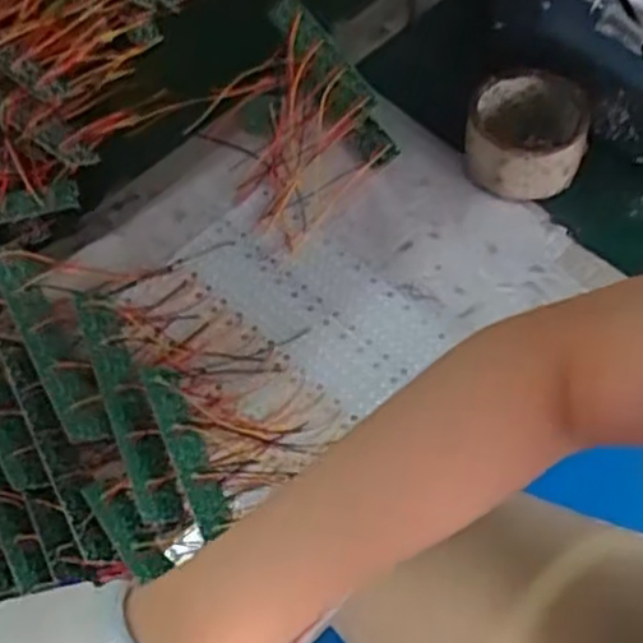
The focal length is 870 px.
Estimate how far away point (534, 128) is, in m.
0.606
